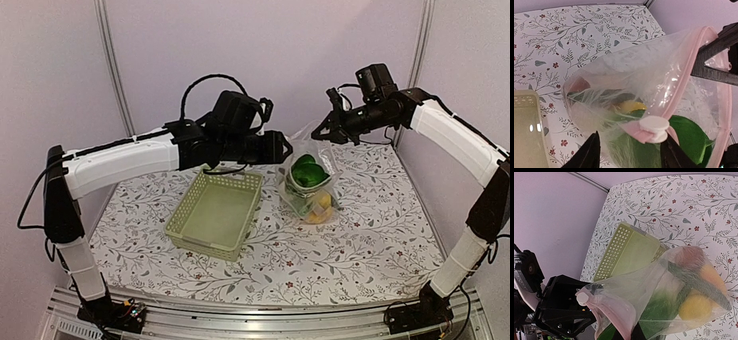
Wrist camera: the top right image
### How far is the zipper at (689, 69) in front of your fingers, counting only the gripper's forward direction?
I'd say 2.1 cm.

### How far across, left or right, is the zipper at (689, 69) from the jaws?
About 4.0 cm right, I think.

